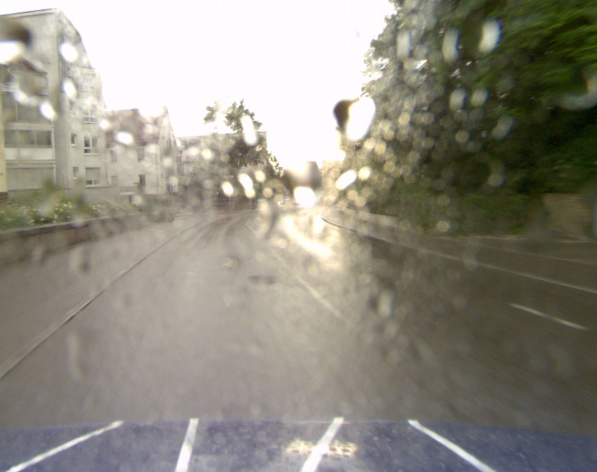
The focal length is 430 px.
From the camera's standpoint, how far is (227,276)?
9.20 m

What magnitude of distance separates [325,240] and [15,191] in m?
20.2

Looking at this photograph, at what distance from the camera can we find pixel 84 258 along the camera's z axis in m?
11.0

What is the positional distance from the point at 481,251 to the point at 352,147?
30449 mm

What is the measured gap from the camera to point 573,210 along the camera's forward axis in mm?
13979

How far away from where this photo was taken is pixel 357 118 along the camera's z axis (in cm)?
4017

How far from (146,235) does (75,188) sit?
11.6 metres

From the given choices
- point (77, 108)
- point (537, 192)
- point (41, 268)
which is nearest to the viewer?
point (41, 268)

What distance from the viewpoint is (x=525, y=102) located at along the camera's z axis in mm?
14437

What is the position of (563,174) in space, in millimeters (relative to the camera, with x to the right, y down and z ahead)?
(7300, -1873, 14473)

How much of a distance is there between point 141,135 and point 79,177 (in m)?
19.5

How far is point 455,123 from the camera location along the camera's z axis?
16078 millimetres

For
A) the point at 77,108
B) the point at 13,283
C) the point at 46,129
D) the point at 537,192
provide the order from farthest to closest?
the point at 77,108, the point at 46,129, the point at 537,192, the point at 13,283

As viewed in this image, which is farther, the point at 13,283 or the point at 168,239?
the point at 168,239

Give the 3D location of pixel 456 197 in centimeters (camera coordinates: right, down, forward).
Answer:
(529, -144, 1697)

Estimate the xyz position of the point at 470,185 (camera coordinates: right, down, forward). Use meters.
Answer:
(5.82, -1.89, 17.18)

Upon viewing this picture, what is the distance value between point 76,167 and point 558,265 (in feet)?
105

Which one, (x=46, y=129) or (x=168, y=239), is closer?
(x=168, y=239)

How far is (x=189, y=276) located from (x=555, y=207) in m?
11.3

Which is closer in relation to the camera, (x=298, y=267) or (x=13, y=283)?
(x=13, y=283)

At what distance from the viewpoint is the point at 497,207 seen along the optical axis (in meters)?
15.3

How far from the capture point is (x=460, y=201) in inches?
601

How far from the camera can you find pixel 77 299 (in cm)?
665
